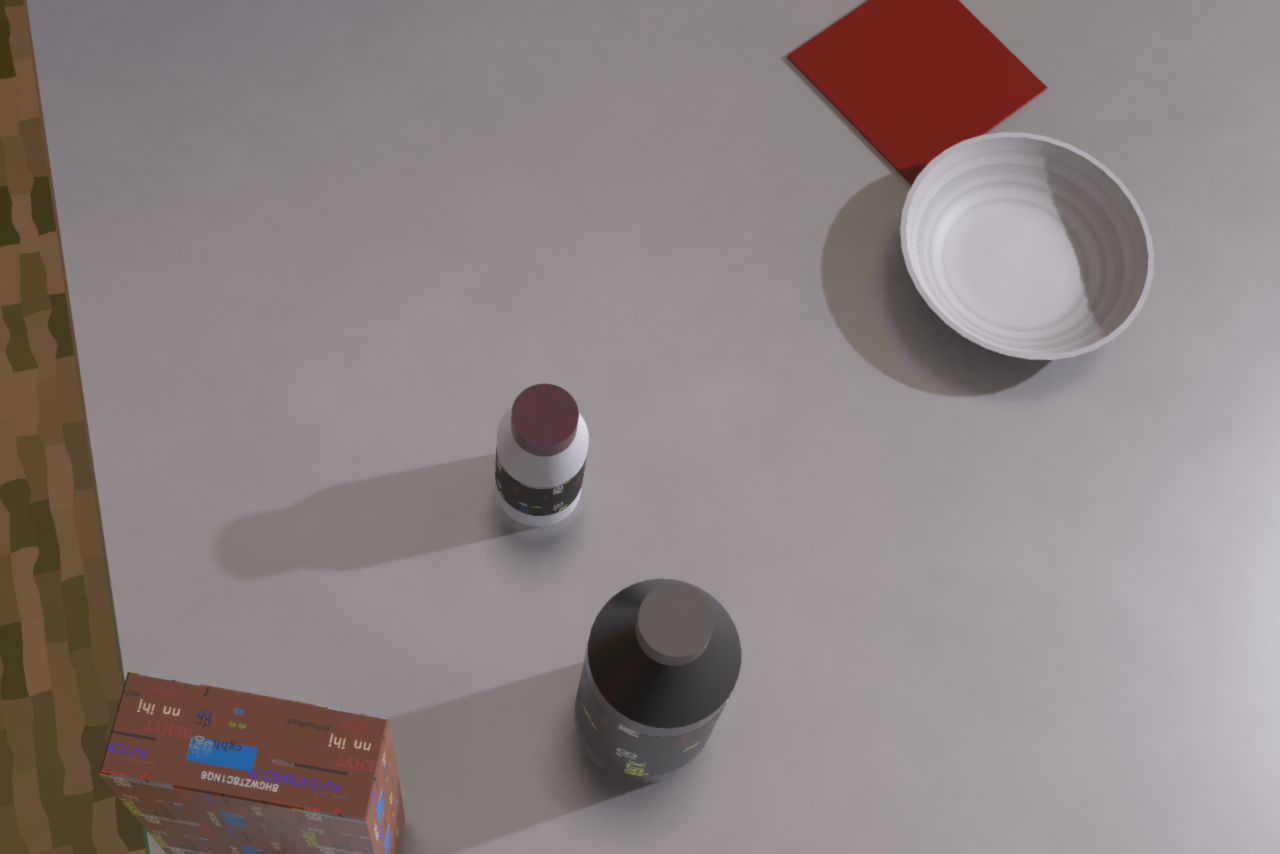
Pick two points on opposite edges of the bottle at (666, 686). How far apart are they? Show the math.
Actual span: about 6.1 cm
Edges: (587, 647), (720, 713)
Span in pixels = sqrt((720 - 587)^2 + (713 - 647)^2) = 148 px
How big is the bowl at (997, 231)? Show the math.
Actual span: about 13.1 cm
Edges: (911, 188), (1142, 303)
Span in pixels = sqrt((1142 - 911)^2 + (303 - 188)^2) = 258 px
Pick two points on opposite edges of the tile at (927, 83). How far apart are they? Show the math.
Actual span: about 10.1 cm
Edges: (855, 9), (978, 135)
Span in pixels = sqrt((978 - 855)^2 + (135 - 9)^2) = 176 px
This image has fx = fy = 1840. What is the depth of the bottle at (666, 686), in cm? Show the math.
Depth = focal length * actual span / span in pixels = 1840 * 6.1 / 148 = 75.8 cm
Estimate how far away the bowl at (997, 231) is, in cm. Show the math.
Depth = focal length * actual span / span in pixels = 1840 * 13.1 / 258 = 93.4 cm
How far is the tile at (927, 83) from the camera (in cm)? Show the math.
Depth = focal length * actual span / span in pixels = 1840 * 10.1 / 176 = 105.6 cm
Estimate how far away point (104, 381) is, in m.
0.900
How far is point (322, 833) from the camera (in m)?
0.679
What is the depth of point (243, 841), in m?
0.725
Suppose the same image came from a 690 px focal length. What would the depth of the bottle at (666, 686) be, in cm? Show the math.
Depth = focal length * actual span / span in pixels = 690 * 6.1 / 148 = 28.4 cm
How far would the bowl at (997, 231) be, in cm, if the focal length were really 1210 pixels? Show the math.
Depth = focal length * actual span / span in pixels = 1210 * 13.1 / 258 = 61.4 cm
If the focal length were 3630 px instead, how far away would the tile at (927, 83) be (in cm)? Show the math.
Depth = focal length * actual span / span in pixels = 3630 * 10.1 / 176 = 208.3 cm
